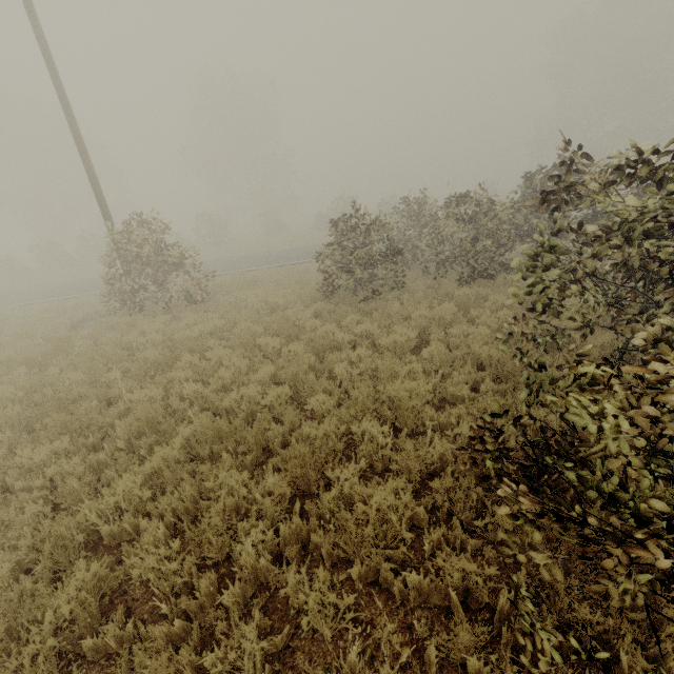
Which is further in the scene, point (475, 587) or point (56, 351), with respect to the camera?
point (56, 351)

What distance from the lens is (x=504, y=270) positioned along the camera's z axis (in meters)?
11.4

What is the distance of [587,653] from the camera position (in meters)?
2.38

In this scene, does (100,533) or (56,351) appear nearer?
(100,533)

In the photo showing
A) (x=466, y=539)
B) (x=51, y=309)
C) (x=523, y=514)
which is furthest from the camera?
(x=51, y=309)

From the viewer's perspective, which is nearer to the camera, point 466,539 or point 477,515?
point 466,539

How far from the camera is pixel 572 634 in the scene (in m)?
2.61

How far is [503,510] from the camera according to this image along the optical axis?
7.59ft

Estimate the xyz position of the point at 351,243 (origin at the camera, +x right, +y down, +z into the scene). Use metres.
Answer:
(0.44, -2.87, 10.38)

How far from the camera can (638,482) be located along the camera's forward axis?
244 centimetres

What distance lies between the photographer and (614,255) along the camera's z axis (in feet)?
12.8

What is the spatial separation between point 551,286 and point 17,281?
33.9 metres

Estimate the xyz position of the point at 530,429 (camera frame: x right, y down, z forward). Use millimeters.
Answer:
(2728, 1301, 4758)

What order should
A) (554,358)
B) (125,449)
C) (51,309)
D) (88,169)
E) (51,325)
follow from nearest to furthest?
1. (125,449)
2. (554,358)
3. (88,169)
4. (51,325)
5. (51,309)

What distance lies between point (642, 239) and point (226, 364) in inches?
276

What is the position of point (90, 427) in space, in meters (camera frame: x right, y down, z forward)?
(-4.16, 1.52, 5.67)

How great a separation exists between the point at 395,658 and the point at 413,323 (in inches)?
259
